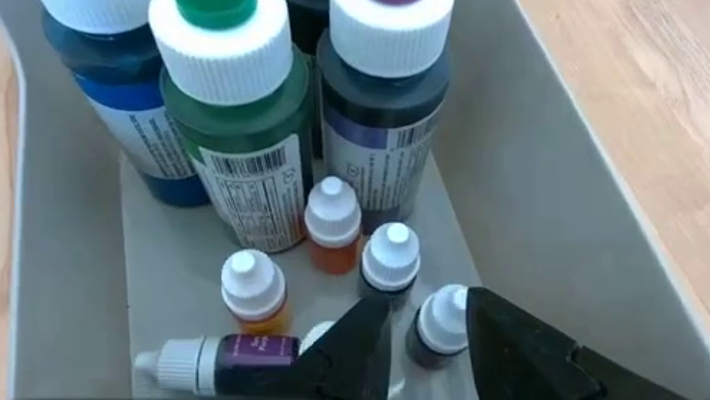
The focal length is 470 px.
<question>What distance separates the tray at x=564, y=223 from the camera?</question>
<answer>From the viewpoint of this photo, the tray at x=564, y=223 is 12.0 centimetres away.</answer>
<question>Report the depth value at the purple-capped bottle at x=381, y=87.</question>
<answer>The estimated depth of the purple-capped bottle at x=381, y=87 from the camera is 11.3 centimetres.</answer>
<question>How far is point x=190, y=314 away from the purple-capped bottle at x=381, y=87?</question>
<answer>Between point x=190, y=314 and the purple-capped bottle at x=381, y=87, the distance is 10.5 centimetres.</answer>
